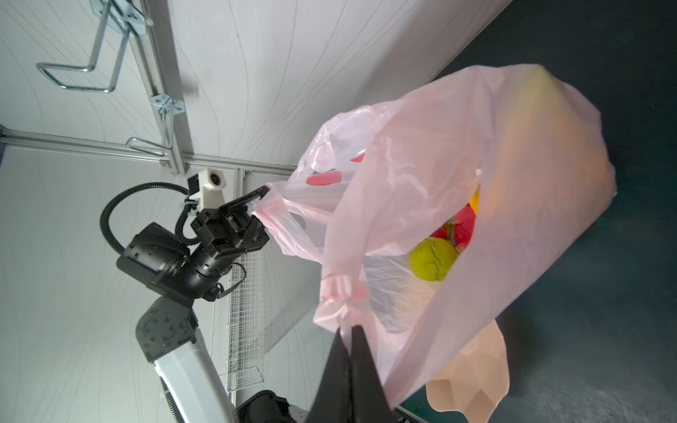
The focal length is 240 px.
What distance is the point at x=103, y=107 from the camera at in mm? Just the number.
550
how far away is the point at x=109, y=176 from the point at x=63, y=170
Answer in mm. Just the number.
98
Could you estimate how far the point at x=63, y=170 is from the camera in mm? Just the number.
664
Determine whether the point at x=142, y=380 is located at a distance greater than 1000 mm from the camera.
no
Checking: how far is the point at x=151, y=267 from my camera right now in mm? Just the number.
340
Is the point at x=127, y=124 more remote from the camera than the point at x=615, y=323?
yes
